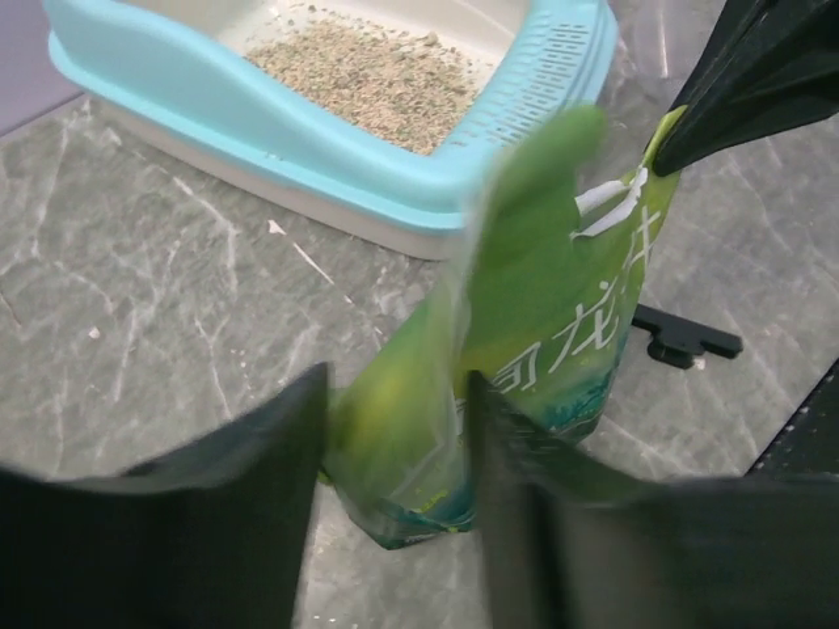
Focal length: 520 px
Along the gripper's pointing direction, how far is the fingertip plane from the litter box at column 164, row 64? Report lengths in cm. Number only. 30
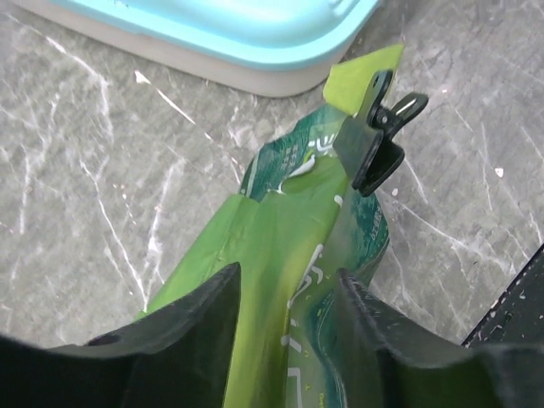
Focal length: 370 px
Along the gripper's pointing direction, how far is the fingertip plane from the litter box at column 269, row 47? Report lengths in cm. Number only. 22
